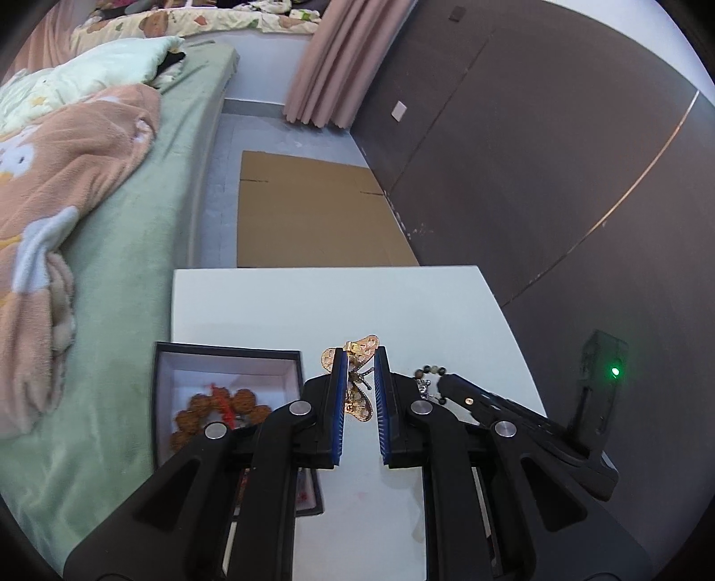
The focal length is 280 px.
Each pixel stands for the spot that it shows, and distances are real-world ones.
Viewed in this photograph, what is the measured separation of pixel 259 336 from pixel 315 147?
137.2cm

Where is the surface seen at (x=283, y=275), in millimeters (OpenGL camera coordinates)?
(-79, 11, -286)

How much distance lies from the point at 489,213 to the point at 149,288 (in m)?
0.884

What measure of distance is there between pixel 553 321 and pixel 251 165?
126.6 centimetres

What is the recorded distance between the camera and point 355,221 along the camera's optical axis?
3.615 ft

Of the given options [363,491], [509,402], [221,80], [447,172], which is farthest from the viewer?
[447,172]

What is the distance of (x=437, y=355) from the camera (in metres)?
0.307

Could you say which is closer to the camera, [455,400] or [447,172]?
[455,400]

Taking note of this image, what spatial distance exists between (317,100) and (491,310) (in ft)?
4.773

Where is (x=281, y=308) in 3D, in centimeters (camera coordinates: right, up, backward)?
(-7.5, -2.1, -26.4)

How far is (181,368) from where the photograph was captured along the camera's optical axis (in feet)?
0.591

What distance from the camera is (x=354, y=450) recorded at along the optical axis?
0.694 feet

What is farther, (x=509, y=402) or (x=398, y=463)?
(x=509, y=402)

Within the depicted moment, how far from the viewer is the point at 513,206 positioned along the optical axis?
0.707 m

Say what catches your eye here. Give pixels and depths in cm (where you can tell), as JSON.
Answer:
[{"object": "counter", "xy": [312, 304], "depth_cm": 28.1}, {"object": "gold butterfly ornament", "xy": [355, 380]}, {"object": "open black box", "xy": [223, 355], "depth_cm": 16.7}, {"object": "brown bead bracelet", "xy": [214, 410]}]

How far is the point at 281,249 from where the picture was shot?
88.0cm

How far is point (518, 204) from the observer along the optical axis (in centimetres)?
69.0

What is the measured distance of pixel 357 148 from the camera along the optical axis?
4.951 feet
